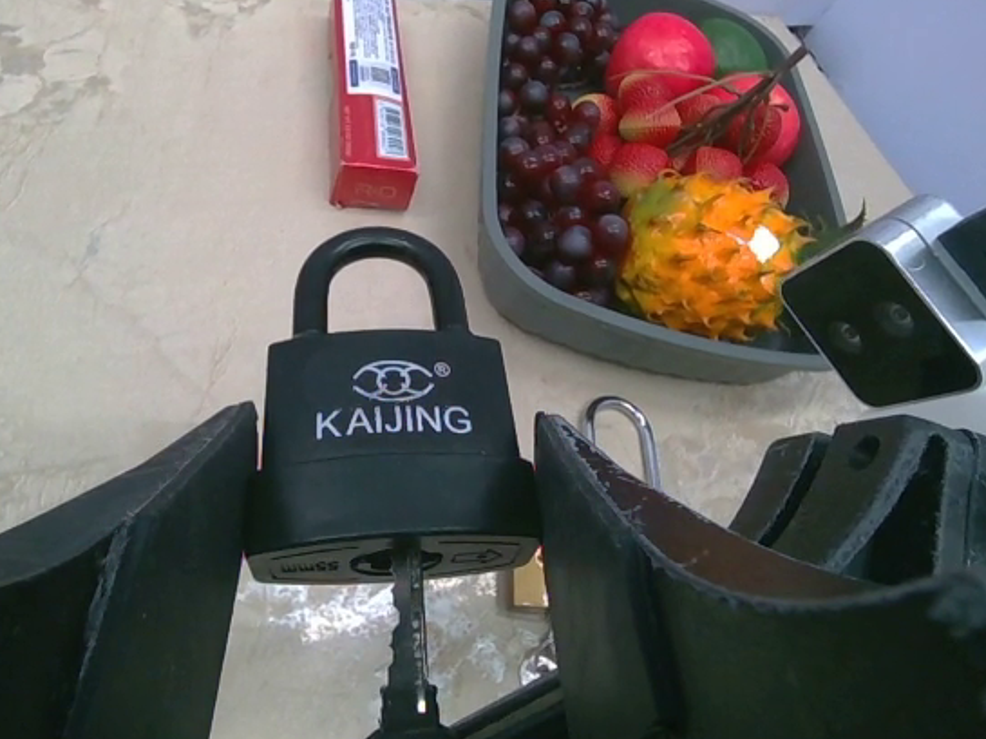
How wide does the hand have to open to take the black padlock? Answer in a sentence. The width across the black padlock works out to 5.1cm.
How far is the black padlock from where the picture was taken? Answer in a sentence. In camera coordinates, the black padlock has a depth of 13.8cm.
